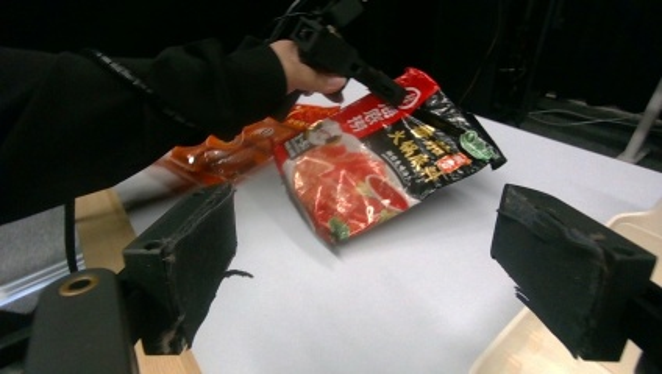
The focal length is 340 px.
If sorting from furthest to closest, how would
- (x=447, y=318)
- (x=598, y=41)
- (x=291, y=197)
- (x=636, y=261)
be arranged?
(x=598, y=41)
(x=291, y=197)
(x=447, y=318)
(x=636, y=261)

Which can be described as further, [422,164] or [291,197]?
[291,197]

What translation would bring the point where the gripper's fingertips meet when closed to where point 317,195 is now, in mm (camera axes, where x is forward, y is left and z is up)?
(234, 22, -3)

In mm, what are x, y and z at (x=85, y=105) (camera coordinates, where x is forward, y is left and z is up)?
(282, 205, 68)

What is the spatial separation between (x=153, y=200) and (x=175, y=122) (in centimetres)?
14.5

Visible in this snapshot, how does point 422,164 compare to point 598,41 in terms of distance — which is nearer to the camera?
point 422,164

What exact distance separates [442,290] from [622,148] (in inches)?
70.59

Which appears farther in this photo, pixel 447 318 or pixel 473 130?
pixel 473 130

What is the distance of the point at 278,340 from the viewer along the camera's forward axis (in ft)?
0.842

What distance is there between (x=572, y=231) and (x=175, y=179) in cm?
46.1

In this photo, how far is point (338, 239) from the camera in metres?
0.324

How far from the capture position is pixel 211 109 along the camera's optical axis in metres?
0.319

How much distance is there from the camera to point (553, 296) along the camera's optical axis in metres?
0.075

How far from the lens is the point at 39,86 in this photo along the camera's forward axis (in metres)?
0.263

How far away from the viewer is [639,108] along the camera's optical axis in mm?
1739

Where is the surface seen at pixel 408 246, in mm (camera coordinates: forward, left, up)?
(324, -74, -58)

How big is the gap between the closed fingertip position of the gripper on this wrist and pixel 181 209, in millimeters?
55

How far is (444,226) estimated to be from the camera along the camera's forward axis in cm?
34.4

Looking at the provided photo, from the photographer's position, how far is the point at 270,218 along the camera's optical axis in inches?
14.70

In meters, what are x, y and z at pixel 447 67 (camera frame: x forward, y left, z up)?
(1.513, -0.523, 0.532)

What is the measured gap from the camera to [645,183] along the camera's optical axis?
373mm

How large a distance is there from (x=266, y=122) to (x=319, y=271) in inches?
12.16

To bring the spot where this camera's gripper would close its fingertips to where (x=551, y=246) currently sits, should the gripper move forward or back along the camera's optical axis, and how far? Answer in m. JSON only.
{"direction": "back", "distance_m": 0.038}

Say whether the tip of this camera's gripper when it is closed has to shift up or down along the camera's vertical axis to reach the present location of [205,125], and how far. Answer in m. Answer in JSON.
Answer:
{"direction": "up", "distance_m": 0.065}

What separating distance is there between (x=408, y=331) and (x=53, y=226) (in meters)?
1.674

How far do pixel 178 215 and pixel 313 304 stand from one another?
22.6cm

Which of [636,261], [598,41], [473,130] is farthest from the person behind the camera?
[598,41]
